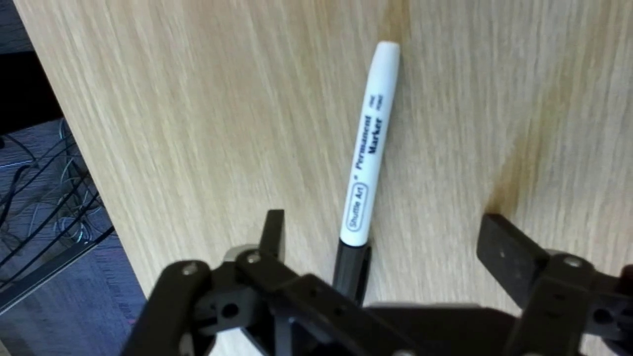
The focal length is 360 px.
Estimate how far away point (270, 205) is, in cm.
18.4
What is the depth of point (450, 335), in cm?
8.6
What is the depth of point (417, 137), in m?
0.156
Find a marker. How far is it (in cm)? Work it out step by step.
Position in the image: (354, 250)
Opposite edges: (351, 170), (378, 173)
Size in the image = sqrt((378 - 351)**2 + (173 - 170)**2) = 27 px
True size ~ 1.2 cm
Depth = focal length * true size / size in the image = 360 * 1.2 / 27 = 16.0 cm
